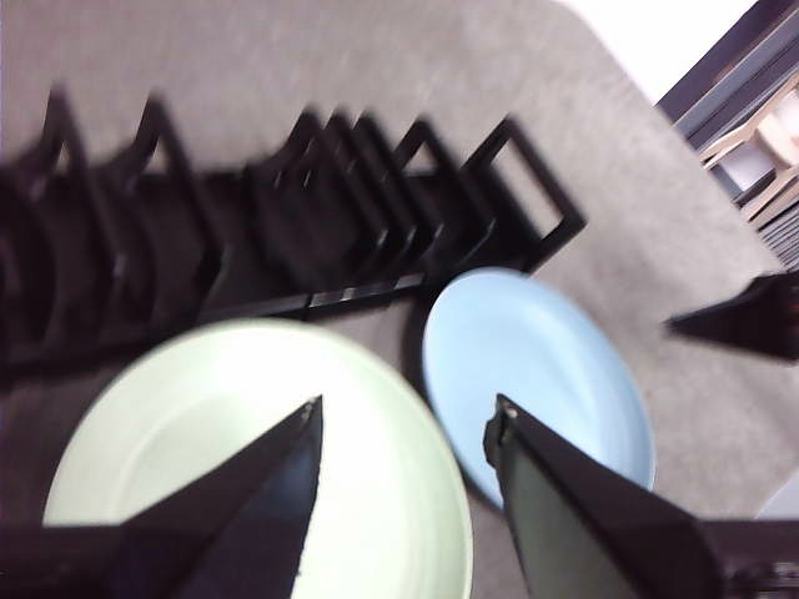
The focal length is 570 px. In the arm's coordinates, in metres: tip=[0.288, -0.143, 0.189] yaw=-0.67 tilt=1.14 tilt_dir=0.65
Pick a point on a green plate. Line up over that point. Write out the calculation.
Green plate: pixel (239, 413)
Where the gripper would land: below the picture
Offset right in the picture ≈ -0.009 m
Offset up in the picture ≈ 0.091 m
Picture right, in the arm's axes = (cos(yaw), sin(yaw)) = (cos(-0.67), sin(-0.67)) = (0.784, -0.621)
Picture up, in the arm's axes = (-sin(yaw), cos(yaw)) = (0.621, 0.784)
Move = offset right × picture right + offset up × picture up = -0.009 × (0.784, -0.621) + 0.091 × (0.621, 0.784) = (0.049, 0.077) m
New position = tip + move = (0.288, -0.143) + (0.049, 0.077) = (0.337, -0.066) m
Distance to move = √(0.049² + 0.077²) = 0.091 m
Lined up before moving (within 0.02 m)? 0.091 ≥ 0.02, so no
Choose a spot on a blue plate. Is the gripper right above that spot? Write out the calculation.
Blue plate: pixel (549, 362)
Where the gripper would land: below the picture
Offset right in the picture ≈ 0.222 m
Offset up in the picture ≈ 0.195 m
Picture right, in the arm's axes = (cos(yaw), sin(yaw)) = (cos(-0.67), sin(-0.67)) = (0.784, -0.621)
Picture up, in the arm's axes = (-sin(yaw), cos(yaw)) = (0.621, 0.784)
Move = offset right × picture right + offset up × picture up = 0.222 × (0.784, -0.621) + 0.195 × (0.621, 0.784) = (0.295, 0.015) m
New position = tip + move = (0.288, -0.143) + (0.295, 0.015) = (0.583, -0.128) m
Distance to move = √(0.295² + 0.015²) = 0.295 m
Lined up (within 0.02 m)? 0.295 ≥ 0.02, so no
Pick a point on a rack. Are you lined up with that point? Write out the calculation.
Rack: pixel (276, 225)
Where the gripper would land: below the picture
Offset right in the picture ≈ -0.016 m
Offset up in the picture ≈ 0.215 m
Picture right, in the arm's axes = (cos(yaw), sin(yaw)) = (cos(-0.67), sin(-0.67)) = (0.784, -0.621)
Picture up, in the arm's axes = (-sin(yaw), cos(yaw)) = (0.621, 0.784)
Move = offset right × picture right + offset up × picture up = -0.016 × (0.784, -0.621) + 0.215 × (0.621, 0.784) = (0.121, 0.178) m
New position = tip + move = (0.288, -0.143) + (0.121, 0.178) = (0.409, 0.035) m
Distance to move = √(0.121² + 0.178²) = 0.215 m
Lined up (within 0.02 m)? 0.215 ≥ 0.02, so no
